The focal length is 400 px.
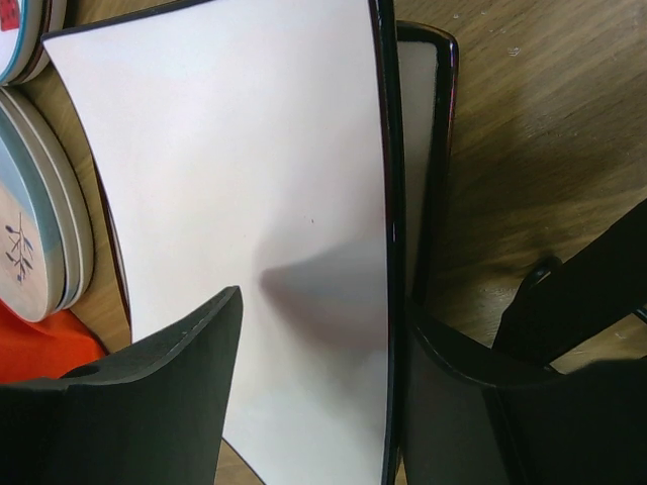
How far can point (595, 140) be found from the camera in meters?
0.12

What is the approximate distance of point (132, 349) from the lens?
0.296 feet

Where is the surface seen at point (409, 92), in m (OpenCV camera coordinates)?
(0.027, -0.050, 0.129)

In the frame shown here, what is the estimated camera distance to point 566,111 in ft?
0.40

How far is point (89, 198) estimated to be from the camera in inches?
11.53

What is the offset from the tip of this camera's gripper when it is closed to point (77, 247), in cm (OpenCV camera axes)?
(-18.2, -1.8, 14.8)

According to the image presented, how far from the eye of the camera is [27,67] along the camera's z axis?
24.1 centimetres

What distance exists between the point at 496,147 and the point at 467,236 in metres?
0.04

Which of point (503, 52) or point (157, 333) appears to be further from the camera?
point (503, 52)

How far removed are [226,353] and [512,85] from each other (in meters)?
0.13

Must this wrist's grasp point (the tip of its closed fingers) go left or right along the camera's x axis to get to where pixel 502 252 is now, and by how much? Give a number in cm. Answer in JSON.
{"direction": "right", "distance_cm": 7.1}

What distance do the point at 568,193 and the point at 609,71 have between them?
0.04 meters

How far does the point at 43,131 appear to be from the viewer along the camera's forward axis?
0.914ft

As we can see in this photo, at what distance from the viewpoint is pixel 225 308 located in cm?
12.6

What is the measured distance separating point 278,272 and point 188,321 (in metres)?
0.05

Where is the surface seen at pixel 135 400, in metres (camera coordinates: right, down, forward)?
(-0.033, 0.027, 0.068)

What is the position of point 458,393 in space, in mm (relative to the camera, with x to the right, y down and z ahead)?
(21, 24, 64)

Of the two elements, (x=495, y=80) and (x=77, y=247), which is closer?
(x=495, y=80)

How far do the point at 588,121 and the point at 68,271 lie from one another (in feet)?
1.10

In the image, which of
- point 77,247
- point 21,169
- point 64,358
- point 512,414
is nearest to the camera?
point 512,414

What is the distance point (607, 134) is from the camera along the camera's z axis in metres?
0.12

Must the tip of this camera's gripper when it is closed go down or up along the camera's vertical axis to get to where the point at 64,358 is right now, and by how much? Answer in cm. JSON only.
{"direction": "down", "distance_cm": 8.9}

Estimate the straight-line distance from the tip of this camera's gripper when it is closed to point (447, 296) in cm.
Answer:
5.9

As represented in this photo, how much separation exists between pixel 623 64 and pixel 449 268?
0.09 meters

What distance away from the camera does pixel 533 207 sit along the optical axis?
0.14 metres

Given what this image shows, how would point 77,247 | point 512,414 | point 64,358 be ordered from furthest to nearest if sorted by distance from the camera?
point 64,358, point 77,247, point 512,414

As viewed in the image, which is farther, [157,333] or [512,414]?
[157,333]
